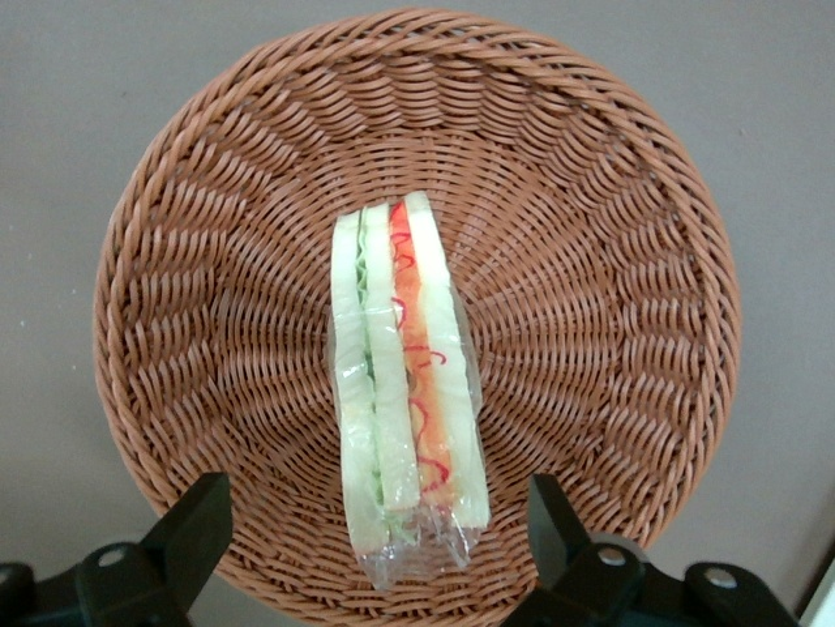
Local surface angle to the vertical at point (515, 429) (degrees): 88
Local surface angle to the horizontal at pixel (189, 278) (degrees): 62
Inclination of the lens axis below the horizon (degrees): 81
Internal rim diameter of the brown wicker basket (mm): 268
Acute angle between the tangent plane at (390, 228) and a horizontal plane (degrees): 45
